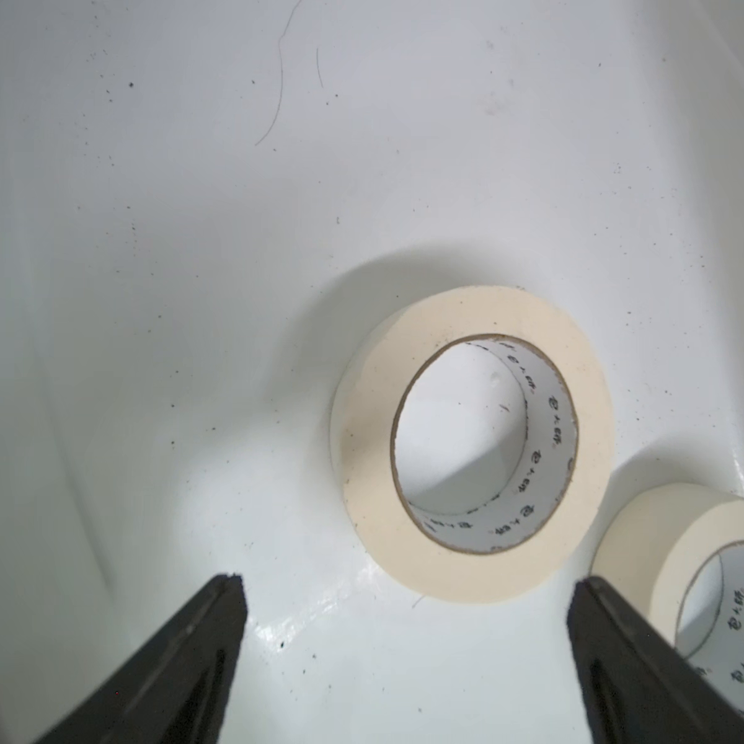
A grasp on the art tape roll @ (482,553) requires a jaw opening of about 0.111 m.
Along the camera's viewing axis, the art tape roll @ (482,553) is 0.156 m out.
